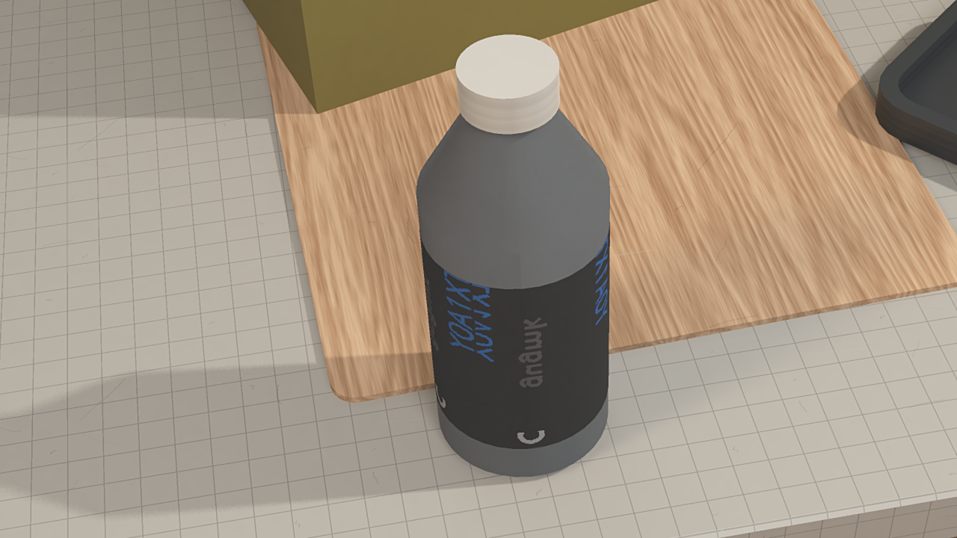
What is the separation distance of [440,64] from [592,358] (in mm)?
223

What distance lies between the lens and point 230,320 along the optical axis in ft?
2.10

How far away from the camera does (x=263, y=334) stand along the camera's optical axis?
0.63 meters

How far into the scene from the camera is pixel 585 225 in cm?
50.9

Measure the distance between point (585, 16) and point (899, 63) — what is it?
13.9cm

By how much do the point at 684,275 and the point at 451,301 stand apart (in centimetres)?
14.3

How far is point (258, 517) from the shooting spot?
0.57m

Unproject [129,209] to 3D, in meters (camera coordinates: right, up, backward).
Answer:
(-0.141, 0.024, -0.688)

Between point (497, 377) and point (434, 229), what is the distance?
59mm

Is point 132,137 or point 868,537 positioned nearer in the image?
point 868,537

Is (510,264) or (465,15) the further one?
(465,15)

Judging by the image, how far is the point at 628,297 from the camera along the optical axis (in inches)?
25.01

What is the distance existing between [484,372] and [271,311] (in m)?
0.13

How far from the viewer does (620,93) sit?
0.72 meters

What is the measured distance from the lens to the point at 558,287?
0.52 metres

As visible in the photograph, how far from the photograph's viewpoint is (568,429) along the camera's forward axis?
1.857 ft

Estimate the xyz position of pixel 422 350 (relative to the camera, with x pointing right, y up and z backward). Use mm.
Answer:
(-20, -30, -621)

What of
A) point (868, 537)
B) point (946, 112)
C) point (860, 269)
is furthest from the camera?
point (946, 112)

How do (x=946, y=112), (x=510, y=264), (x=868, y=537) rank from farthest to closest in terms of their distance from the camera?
(x=946, y=112), (x=868, y=537), (x=510, y=264)

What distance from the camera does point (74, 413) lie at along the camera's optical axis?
61.1cm

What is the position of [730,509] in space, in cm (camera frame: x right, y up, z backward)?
(8.4, -8.0, -56.7)
